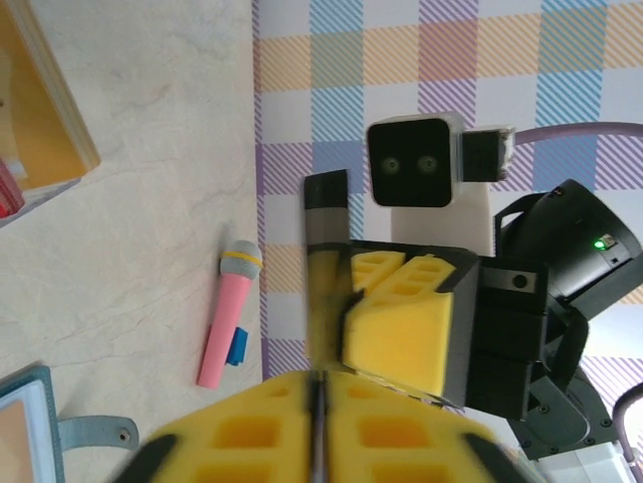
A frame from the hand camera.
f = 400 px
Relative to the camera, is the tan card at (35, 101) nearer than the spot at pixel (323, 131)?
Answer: Yes
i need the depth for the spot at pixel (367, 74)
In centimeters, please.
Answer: About 64.5 centimeters
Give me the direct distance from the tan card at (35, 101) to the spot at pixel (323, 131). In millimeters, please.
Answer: About 542 millimeters
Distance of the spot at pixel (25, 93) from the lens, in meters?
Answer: About 0.155 meters
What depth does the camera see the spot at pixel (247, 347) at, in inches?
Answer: About 23.5 inches
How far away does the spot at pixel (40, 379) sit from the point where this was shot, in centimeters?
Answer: About 23.7 centimeters
